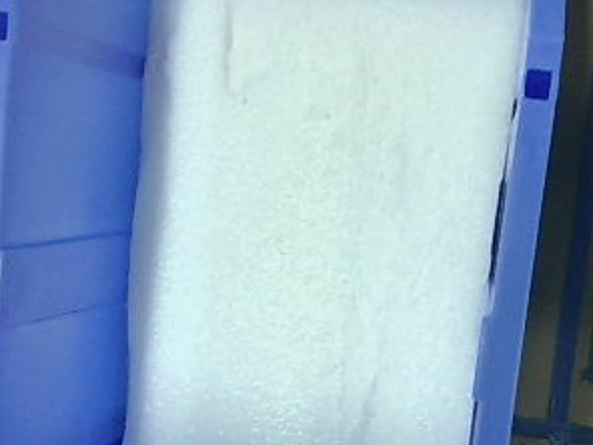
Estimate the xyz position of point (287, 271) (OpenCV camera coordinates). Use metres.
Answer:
(-0.004, 0.023, 0.433)

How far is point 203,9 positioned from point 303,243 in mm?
118

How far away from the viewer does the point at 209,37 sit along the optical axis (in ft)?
1.445

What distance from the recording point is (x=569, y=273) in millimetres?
436

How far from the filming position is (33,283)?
0.374m

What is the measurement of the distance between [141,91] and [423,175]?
0.139m

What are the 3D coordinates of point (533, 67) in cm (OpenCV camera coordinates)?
(7.9, -5.2, 30.4)

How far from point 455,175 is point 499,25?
7.0 centimetres

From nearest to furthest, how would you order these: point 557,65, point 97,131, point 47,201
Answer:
1. point 557,65
2. point 47,201
3. point 97,131

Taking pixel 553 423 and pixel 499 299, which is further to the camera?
pixel 553 423

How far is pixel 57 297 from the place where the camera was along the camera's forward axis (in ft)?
1.287

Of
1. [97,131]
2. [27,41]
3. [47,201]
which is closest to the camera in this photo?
[27,41]

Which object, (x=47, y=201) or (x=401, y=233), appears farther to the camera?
(x=401, y=233)

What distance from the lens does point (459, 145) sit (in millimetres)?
415

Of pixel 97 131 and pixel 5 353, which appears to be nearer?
pixel 5 353

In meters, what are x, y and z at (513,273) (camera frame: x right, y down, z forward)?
(0.073, 0.017, 0.308)

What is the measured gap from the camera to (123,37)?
0.428m

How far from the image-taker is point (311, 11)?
43.0 cm

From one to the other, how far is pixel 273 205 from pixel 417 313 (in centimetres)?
8.3

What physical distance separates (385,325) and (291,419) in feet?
0.207

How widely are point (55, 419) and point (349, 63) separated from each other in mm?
202

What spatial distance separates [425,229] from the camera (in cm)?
41.9

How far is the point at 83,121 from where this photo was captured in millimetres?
402
